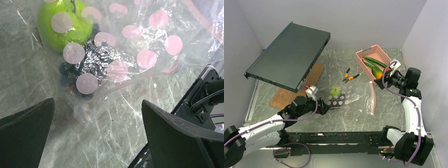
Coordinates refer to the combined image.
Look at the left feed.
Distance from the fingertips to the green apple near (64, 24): 10.4 centimeters.
